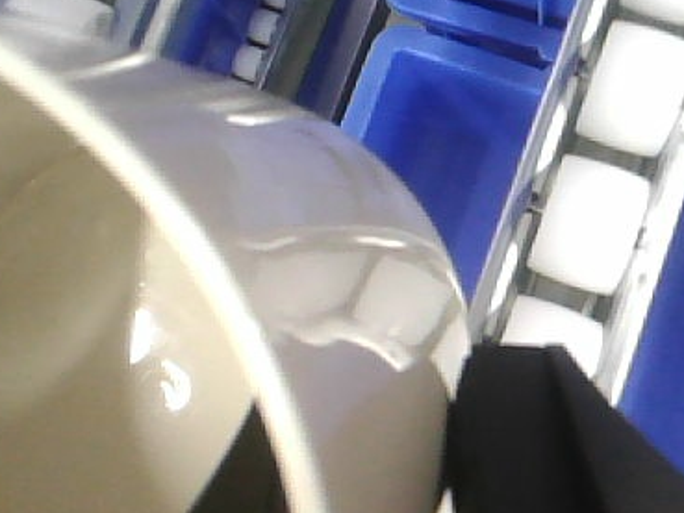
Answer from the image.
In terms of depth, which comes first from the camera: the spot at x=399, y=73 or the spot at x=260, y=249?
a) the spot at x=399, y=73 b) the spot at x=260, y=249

b)

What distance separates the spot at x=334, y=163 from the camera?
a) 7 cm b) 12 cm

b)

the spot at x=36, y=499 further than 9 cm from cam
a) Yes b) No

a)

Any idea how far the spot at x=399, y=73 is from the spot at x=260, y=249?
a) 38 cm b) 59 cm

b)

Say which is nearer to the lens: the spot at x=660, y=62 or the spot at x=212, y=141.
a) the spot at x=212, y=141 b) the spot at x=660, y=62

a)

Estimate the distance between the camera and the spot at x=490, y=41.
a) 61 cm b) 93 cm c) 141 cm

a)

